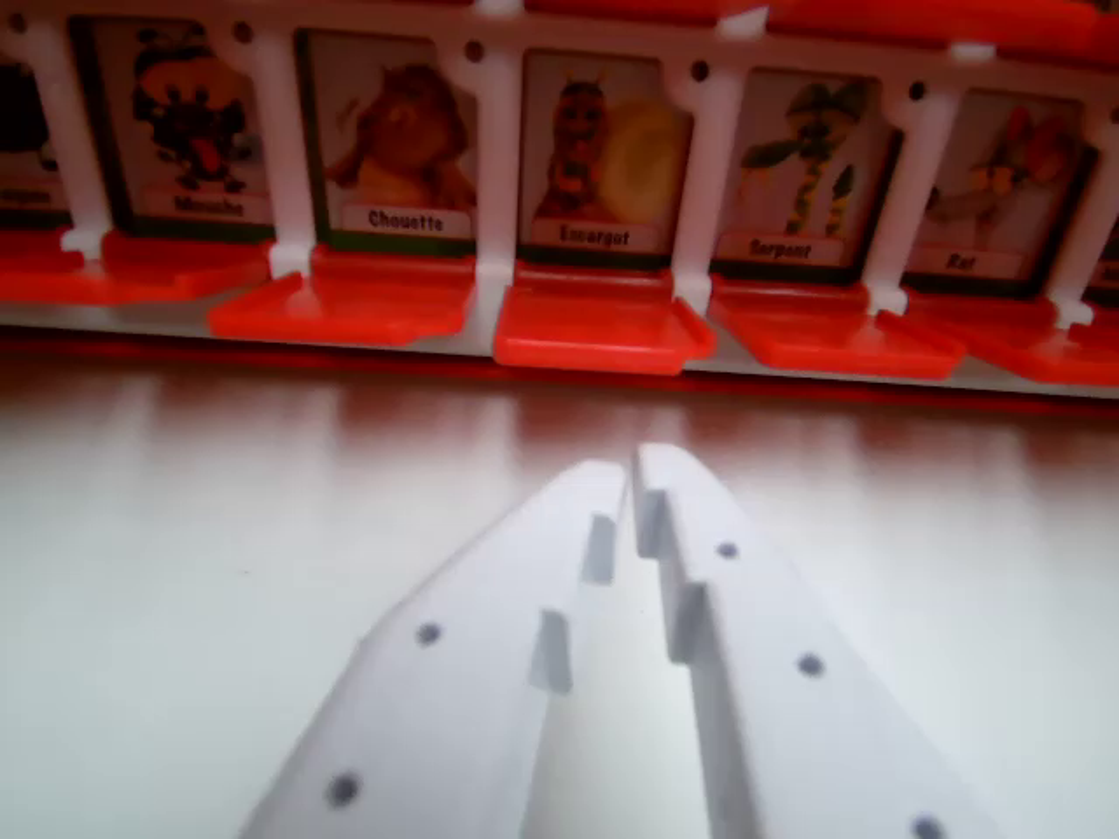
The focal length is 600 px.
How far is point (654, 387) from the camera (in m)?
0.115
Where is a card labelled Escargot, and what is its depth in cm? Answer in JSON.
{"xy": [604, 166], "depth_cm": 9.5}
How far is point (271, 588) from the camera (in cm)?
10.0
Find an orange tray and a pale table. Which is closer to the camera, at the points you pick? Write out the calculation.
Orange tray: pixel (590, 329), depth ≈ 7.6 cm
Pale table: pixel (193, 579), depth ≈ 10.0 cm
Depths: 7.6 < 10.0
Closer: orange tray
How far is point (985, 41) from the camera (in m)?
0.076
